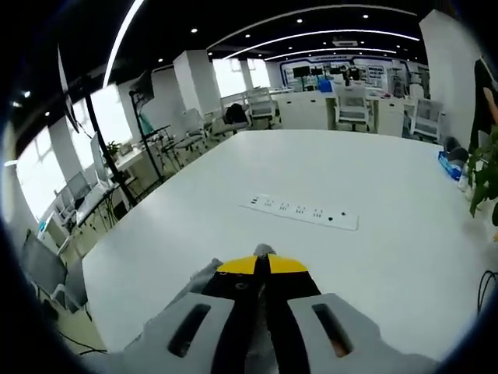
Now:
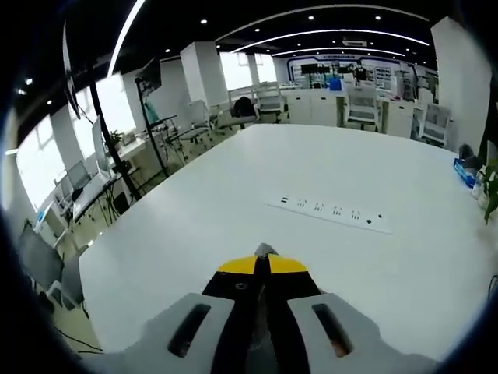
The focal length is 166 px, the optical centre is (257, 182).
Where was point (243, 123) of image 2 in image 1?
[236, 129]
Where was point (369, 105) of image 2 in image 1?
[360, 105]
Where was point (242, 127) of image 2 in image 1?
[234, 133]
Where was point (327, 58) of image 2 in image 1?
[320, 59]
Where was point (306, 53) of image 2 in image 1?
[299, 56]
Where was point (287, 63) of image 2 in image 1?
[280, 67]
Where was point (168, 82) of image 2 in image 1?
[161, 93]
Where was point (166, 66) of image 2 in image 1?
[160, 76]
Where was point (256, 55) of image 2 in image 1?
[248, 60]
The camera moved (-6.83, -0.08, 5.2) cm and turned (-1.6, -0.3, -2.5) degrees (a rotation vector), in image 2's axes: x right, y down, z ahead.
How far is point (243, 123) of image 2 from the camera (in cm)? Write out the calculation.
Same point in image 1: (236, 129)
Lens distortion: small
Without the rotation = (236, 129) rotated by (1.6, 0.3, 2.5) degrees = (239, 123)
Shift in x = 239 − 243 = -4 px, too small to triangulate
Depth by eye ≈ 246.0 cm
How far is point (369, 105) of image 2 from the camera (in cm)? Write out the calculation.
Same point in image 1: (360, 105)
Lens distortion: too large to triangulate
Depth by eye ≈ 179.8 cm
